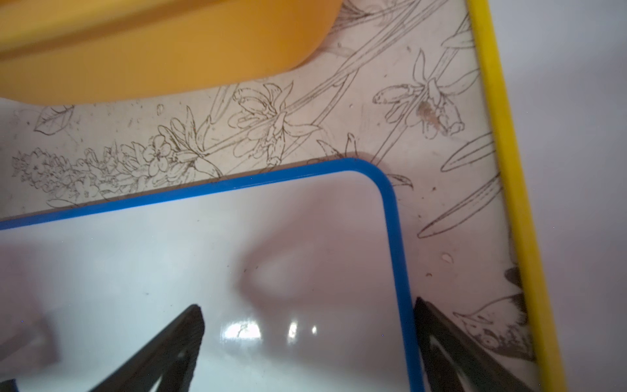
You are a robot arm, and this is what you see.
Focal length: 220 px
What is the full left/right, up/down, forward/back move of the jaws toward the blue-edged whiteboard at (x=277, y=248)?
17 mm to the left / 12 mm up / 28 mm forward
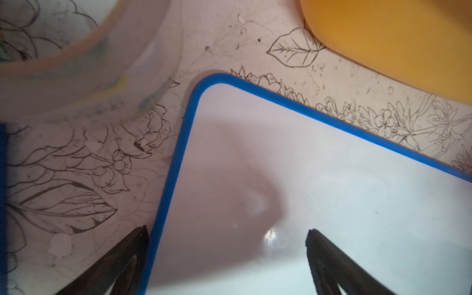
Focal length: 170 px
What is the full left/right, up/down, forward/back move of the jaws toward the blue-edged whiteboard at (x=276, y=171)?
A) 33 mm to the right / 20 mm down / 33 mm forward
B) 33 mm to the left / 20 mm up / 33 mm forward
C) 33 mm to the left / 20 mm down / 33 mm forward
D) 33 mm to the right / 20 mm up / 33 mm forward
D
